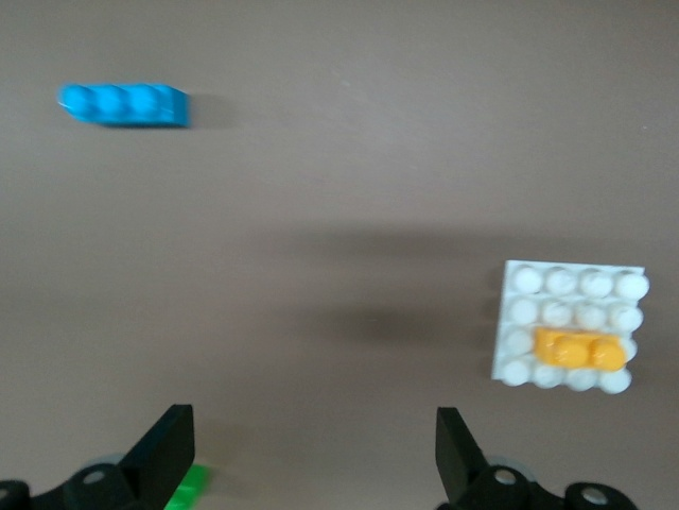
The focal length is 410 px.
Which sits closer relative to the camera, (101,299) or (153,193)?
(153,193)

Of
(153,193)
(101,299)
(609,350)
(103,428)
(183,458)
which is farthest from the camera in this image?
(103,428)

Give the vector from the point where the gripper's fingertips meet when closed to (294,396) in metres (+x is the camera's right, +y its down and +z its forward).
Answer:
(-0.044, 0.092, 0.299)

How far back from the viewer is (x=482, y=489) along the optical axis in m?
0.100

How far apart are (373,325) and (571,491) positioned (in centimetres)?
34.1

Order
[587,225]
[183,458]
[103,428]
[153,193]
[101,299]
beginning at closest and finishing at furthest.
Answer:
[183,458] < [587,225] < [153,193] < [101,299] < [103,428]

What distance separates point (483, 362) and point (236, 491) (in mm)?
335

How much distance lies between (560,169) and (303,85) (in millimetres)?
257

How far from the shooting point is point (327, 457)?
47.5 cm

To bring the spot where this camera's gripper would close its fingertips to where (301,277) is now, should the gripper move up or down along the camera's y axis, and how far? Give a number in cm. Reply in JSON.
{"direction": "up", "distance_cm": 4.3}

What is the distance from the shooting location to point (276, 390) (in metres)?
0.464

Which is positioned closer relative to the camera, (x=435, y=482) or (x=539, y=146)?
(x=539, y=146)

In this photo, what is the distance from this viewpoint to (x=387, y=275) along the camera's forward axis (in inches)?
16.68

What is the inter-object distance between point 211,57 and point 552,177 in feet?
1.143

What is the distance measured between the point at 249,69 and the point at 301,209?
14.4 cm

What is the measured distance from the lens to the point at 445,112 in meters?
0.386

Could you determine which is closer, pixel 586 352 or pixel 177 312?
pixel 586 352

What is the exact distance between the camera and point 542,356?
39.3 cm

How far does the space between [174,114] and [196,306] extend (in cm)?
20.0

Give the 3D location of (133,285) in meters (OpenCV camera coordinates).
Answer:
(-0.233, 0.028, 0.455)

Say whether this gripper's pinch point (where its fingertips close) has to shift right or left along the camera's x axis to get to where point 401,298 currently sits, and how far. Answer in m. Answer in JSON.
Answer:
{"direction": "right", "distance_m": 0.071}

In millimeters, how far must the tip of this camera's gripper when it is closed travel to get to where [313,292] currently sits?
273

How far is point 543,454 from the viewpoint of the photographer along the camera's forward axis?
0.448 metres

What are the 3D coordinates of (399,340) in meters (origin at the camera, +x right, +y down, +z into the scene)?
(0.060, 0.086, 0.437)

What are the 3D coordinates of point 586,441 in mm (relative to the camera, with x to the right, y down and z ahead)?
(263, 196, 440)

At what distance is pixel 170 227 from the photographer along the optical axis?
43.7 cm

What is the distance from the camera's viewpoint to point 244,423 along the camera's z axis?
1.566 ft
